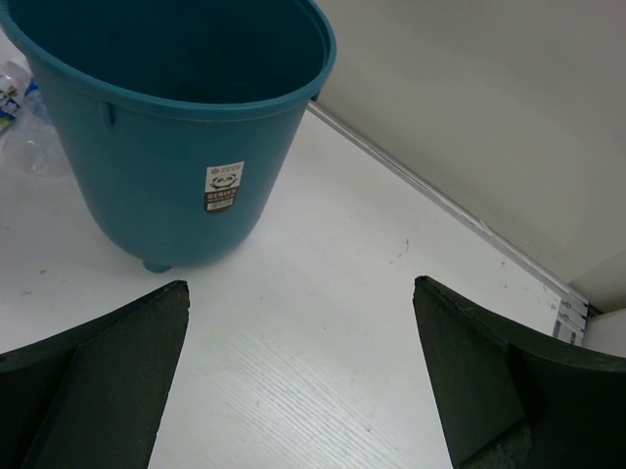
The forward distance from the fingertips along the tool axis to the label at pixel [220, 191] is 16.1cm.
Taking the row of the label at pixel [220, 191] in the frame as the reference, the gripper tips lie below it.
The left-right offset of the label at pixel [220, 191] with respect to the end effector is 7.4cm to the left.
